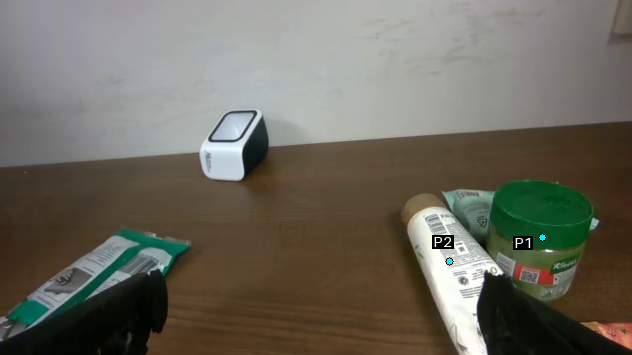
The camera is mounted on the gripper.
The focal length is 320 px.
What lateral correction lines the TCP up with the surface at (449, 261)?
Right by 10.9 centimetres

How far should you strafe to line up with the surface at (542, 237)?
Right by 16.8 centimetres

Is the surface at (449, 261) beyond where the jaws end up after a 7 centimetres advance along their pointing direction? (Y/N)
Y

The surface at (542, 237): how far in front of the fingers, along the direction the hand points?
12.3 centimetres

